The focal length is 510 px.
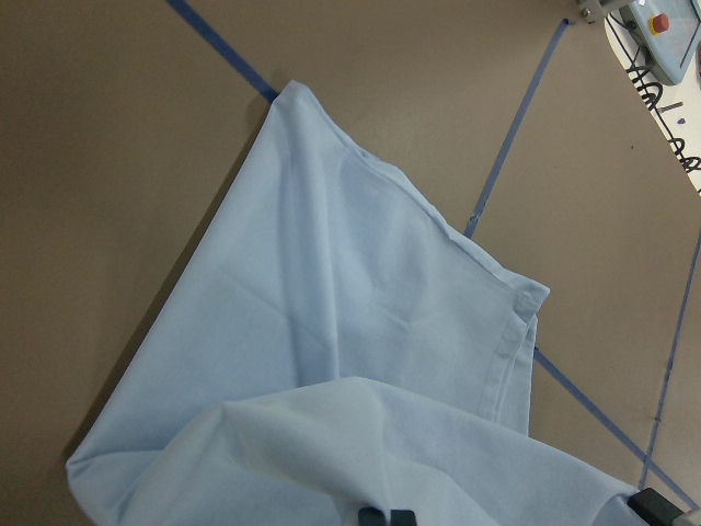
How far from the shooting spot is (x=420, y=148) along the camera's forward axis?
43.1 centimetres

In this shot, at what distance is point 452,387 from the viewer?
17.00 inches

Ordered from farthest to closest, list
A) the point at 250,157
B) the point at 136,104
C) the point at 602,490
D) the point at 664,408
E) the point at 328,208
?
the point at 664,408, the point at 328,208, the point at 250,157, the point at 136,104, the point at 602,490

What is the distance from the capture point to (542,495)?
25.2cm

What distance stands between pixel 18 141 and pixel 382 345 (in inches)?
10.48

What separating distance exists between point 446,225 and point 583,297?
219mm

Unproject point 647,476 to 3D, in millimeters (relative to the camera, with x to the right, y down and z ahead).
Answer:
(357, 253, 610)

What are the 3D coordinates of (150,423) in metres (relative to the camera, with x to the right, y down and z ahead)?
(-0.115, 0.090, 0.292)

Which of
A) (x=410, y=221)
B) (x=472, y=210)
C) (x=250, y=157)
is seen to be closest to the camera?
(x=250, y=157)

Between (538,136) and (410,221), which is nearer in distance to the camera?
(410,221)

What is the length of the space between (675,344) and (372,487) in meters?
0.648

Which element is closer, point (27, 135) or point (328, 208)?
point (27, 135)

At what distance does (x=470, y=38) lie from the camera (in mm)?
479

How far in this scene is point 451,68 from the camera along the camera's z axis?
1.511ft

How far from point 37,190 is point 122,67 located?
0.087 meters

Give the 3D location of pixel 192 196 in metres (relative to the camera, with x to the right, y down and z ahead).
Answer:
(-0.099, -0.043, 0.316)

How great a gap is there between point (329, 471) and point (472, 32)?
1.419 feet

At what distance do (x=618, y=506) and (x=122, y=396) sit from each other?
263 mm

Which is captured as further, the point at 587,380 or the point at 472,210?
the point at 587,380

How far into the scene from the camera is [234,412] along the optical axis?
23.1 cm

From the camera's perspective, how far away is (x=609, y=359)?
1.897 ft

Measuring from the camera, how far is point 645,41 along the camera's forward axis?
856 mm

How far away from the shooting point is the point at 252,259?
336 mm
